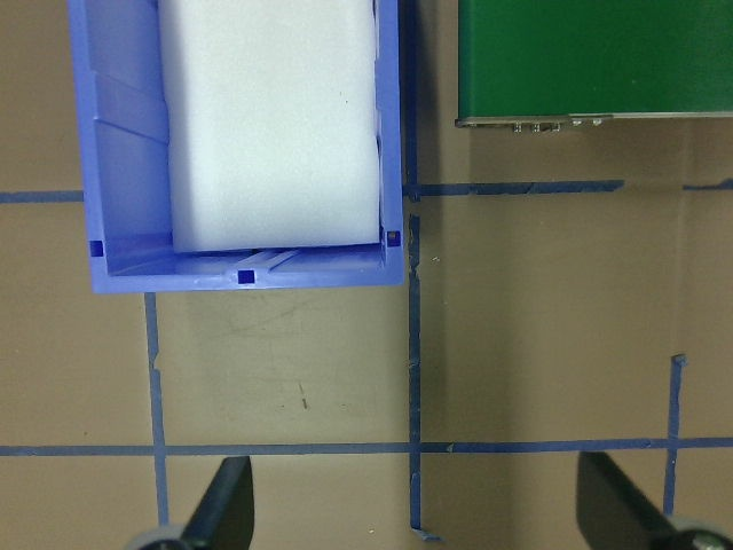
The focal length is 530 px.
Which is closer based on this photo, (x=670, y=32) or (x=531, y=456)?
(x=670, y=32)

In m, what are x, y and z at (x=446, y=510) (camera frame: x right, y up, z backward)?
(0.072, -0.225, -0.507)

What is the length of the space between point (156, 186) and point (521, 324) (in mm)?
333

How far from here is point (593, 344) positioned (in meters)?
0.483

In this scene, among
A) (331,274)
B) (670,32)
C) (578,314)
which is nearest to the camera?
(331,274)

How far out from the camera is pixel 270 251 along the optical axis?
0.446 m

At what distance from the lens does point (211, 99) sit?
16.92 inches

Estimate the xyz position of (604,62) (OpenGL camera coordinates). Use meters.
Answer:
(0.169, 0.155, -0.384)

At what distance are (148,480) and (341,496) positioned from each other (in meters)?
0.188

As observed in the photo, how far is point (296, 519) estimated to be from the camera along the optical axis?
0.512 metres

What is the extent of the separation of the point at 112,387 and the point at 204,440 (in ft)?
0.326

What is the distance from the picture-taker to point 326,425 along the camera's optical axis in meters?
0.499

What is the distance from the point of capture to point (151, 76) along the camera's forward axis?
1.344 ft

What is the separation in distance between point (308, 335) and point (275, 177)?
0.147 metres

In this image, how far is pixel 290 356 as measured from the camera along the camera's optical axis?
491 millimetres

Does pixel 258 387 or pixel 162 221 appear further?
pixel 258 387

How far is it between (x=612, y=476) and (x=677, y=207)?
415mm

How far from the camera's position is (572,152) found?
461mm

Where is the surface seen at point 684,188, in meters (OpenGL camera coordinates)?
(0.274, 0.076, -0.463)

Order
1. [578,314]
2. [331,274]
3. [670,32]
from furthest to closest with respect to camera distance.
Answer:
[578,314] > [670,32] > [331,274]

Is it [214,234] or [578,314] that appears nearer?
[214,234]

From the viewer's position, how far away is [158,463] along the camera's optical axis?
50.8 centimetres

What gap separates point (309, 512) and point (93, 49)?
428 mm
